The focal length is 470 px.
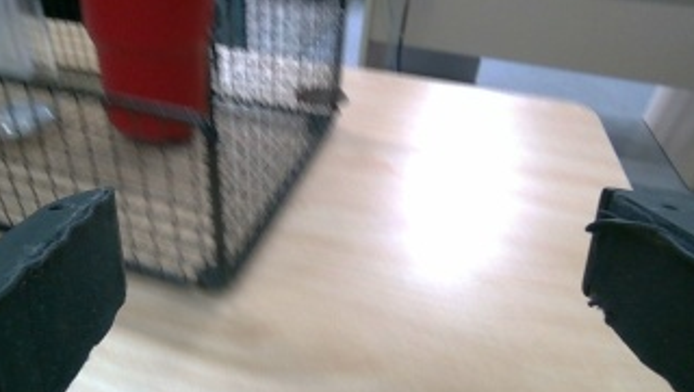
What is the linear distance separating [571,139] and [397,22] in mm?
1271

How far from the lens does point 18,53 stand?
295 millimetres

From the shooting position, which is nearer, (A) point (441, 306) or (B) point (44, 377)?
(B) point (44, 377)

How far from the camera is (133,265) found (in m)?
0.237

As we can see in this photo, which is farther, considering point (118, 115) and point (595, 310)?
point (118, 115)

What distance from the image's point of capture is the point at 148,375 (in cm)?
19.3

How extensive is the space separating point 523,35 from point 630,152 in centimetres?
64.6

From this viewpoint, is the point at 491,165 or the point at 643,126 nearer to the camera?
the point at 491,165

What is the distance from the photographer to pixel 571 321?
0.241 m

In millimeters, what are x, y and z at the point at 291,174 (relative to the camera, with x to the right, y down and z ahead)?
(-37, -15, 312)

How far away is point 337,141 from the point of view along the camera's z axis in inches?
14.33

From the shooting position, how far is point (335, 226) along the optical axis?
0.925 ft

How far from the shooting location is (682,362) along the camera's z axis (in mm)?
75

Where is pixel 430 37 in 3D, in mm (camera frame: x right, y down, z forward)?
(275, -528, 1565)

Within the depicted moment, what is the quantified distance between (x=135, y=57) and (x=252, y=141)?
0.101 metres

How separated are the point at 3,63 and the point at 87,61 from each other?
17.5 cm

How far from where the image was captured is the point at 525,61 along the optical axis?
1547 millimetres

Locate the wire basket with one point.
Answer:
[74, 161]
